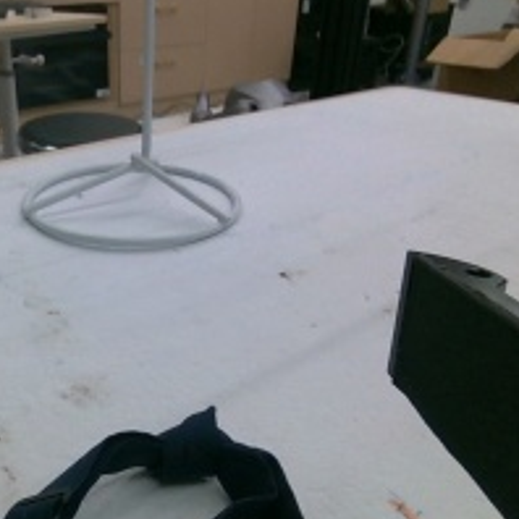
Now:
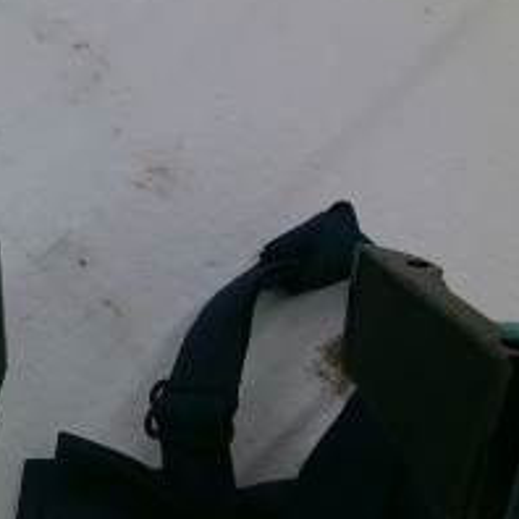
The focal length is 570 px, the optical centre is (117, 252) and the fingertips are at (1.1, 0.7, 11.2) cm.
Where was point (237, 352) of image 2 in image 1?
[84, 476]
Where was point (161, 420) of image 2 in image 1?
out of view
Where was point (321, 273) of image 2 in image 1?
[180, 453]
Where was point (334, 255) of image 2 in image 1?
[195, 439]
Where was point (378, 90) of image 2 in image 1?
[268, 364]
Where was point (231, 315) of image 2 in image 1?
[92, 457]
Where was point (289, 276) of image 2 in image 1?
[152, 448]
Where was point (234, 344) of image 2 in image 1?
[84, 472]
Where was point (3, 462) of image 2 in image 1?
out of view
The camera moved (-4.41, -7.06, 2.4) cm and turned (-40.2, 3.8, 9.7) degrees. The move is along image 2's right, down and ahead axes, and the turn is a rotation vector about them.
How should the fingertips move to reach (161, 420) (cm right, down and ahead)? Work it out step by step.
Same point in image 1: out of view, so can't triangulate
Estimated depth ≈ 12.5 cm
Right of the camera = (x - centre x) × depth / focal length = (161 - 117) × 12.5 / 570 = 1.0 cm
Down from the camera = (y - centre y) × depth / focal length = (420 - 252) × 12.5 / 570 = 3.7 cm
From the fingertips = (right, down, depth) - fingertips = (1.0, 3.7, 12.5) - (1.1, 0.7, 11.2) = (-0.1, 3.0, 1.3) cm
Would the fingertips close on that exact spot? no
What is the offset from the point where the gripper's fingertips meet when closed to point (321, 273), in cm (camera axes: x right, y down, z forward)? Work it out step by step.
Same point in image 1: (180, 453)
Lens distortion: small
Without the rotation = (180, 453) rotated by (40.2, -3.8, -9.7) degrees = (139, 27)
Parallax in y = 27 - 273 = -246 px
Pixels from centre = 27 - 252 = -225 px
Depth = (focal length × move down - pixels from centre × move ahead) / parallax = (570 × (-7.06) - (-225) × 2.4) / (-246) = (-4024.2 - (-540)) / (-246) = -3484.2 / (-246) = 14.2 cm
Right of the camera = (x - centre x) × depth / focal length = (321 - 117) × 14.2 / 570 = 5.1 cm
Down from the camera = (y - centre y) × depth / focal length = (273 - 252) × 14.2 / 570 = 0.5 cm
From the fingertips = (right, down, depth) - fingertips = (5.1, 0.5, 14.2) - (1.1, 0.7, 11.2) = (4.0, -0.2, 3.0) cm
Would the fingertips close on that exact spot? no
